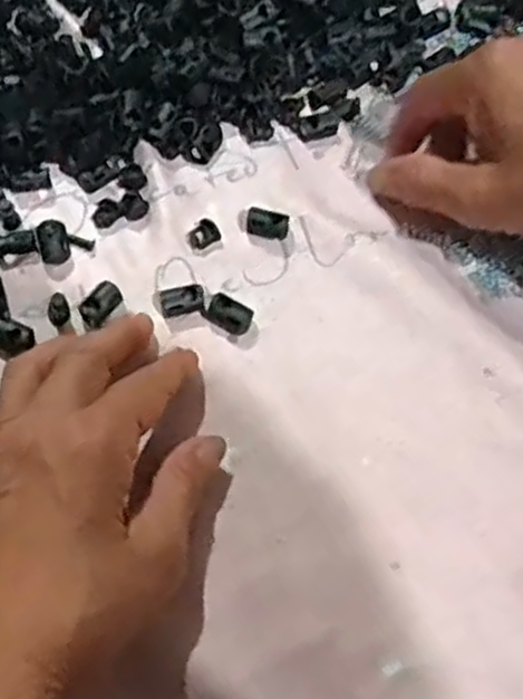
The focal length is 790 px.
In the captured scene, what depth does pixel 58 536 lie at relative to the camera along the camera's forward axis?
9.60 inches

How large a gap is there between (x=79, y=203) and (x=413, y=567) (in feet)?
0.73

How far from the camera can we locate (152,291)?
1.174 ft

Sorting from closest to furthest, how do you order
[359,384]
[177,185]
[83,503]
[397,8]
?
[83,503] < [359,384] < [177,185] < [397,8]

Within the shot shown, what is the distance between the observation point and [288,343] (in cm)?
35.0

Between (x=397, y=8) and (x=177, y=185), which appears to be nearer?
(x=177, y=185)

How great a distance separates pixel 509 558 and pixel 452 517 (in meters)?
0.02

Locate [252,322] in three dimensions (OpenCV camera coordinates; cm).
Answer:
(-0.5, -1.2, 35.5)

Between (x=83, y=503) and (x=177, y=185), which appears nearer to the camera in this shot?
(x=83, y=503)

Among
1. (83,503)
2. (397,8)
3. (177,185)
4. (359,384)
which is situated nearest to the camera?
(83,503)

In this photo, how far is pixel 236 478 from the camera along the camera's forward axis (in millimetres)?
321

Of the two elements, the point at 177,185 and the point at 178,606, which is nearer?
the point at 178,606

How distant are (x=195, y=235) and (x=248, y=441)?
0.10 m

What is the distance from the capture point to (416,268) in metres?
0.37

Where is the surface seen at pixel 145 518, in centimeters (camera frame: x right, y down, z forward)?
(-4.0, 5.8, 26.7)

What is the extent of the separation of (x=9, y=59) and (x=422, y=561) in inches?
12.66

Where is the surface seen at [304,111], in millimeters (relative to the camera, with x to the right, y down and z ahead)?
(22, -124, 410)

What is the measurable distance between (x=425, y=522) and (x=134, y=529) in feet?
0.39

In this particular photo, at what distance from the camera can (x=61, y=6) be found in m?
0.43

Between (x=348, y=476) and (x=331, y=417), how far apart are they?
0.085 feet

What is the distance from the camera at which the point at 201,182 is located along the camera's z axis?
387mm

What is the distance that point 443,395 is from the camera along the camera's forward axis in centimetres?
33.9

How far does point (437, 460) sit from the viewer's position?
328 millimetres
